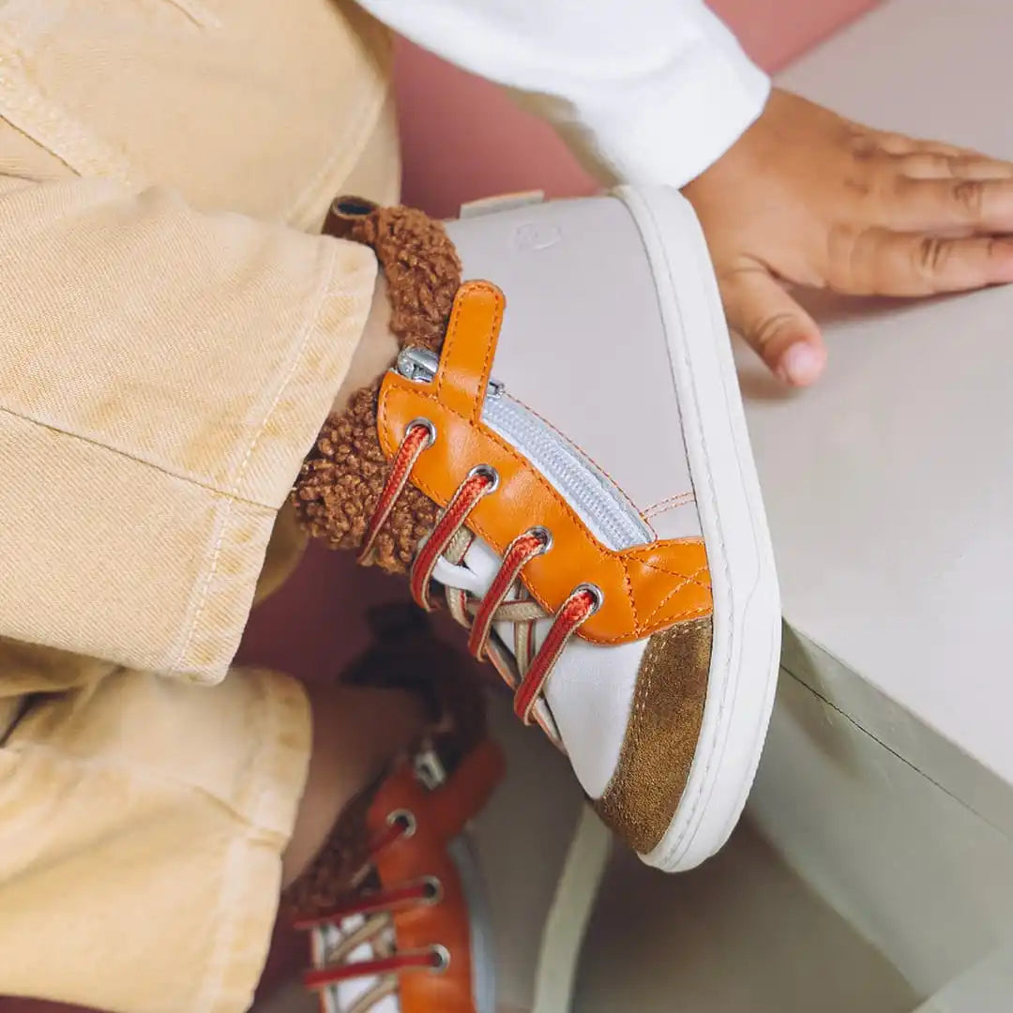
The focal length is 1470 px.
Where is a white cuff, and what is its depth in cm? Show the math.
Position in the image: (672, 115)
Edges: (585, 162), (762, 71)
Size in pixels = √((762 − 585)² + (162 − 71)²) = 199 px
Real size ≈ 5.0 cm
Depth = focal length × real size / size in pixels = 1470 × 5.0 / 199 = 36.9 cm
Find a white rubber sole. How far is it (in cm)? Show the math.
Position in the image: (720, 532)
Edges: (674, 192), (725, 840)
Size in pixels = √((725 − 674)² + (840 − 192)²) = 650 px
Real size ≈ 13.9 cm
Depth = focal length × real size / size in pixels = 1470 × 13.9 / 650 = 31.4 cm
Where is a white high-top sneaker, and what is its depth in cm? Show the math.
Position in the image: (573, 491)
Edges: (472, 207), (705, 856)
Size in pixels = √((705 − 472)² + (856 − 207)²) = 690 px
Real size ≈ 14.9 cm
Depth = focal length × real size / size in pixels = 1470 × 14.9 / 690 = 31.7 cm
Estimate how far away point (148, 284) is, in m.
0.29
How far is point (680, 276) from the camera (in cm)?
33.3
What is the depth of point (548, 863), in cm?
46.2
